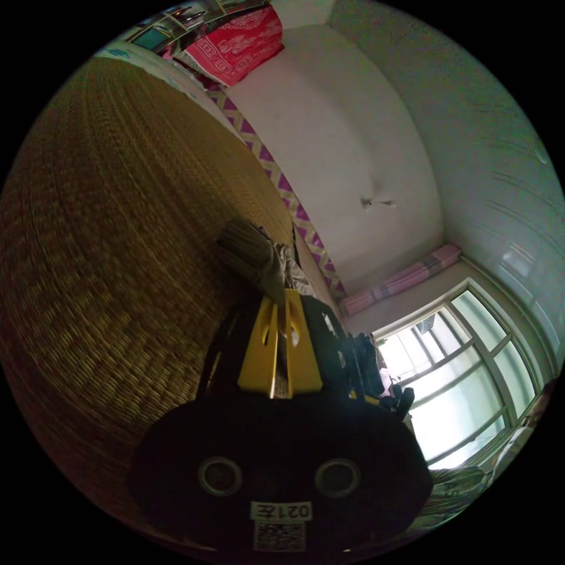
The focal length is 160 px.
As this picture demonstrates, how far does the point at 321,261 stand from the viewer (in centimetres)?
218.3

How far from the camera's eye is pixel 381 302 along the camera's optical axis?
2133 mm

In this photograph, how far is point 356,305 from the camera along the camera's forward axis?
223.6 cm

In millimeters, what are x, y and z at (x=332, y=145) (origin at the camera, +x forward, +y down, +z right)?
(1356, -1552, 496)

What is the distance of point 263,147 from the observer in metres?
1.362

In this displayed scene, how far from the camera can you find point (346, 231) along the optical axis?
1955mm

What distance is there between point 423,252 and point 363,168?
5.268ft

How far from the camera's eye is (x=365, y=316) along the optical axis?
7.048ft

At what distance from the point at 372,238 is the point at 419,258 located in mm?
977

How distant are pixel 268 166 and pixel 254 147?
0.877 feet

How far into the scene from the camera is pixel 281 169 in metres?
1.524

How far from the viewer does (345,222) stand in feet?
6.179

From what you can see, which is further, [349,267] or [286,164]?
[349,267]

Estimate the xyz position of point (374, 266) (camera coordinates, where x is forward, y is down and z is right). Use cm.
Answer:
(221.8, -30.7, 127.3)

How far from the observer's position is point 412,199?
5.321 feet

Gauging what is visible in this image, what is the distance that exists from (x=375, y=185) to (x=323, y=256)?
1140 mm

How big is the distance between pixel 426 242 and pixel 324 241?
1.662 m

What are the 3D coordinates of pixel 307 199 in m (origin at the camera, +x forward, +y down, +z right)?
(1.730, -1.016, 0.233)

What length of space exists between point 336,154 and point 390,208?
946 mm

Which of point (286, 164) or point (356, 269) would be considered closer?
point (286, 164)

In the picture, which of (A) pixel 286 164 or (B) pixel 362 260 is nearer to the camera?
(A) pixel 286 164
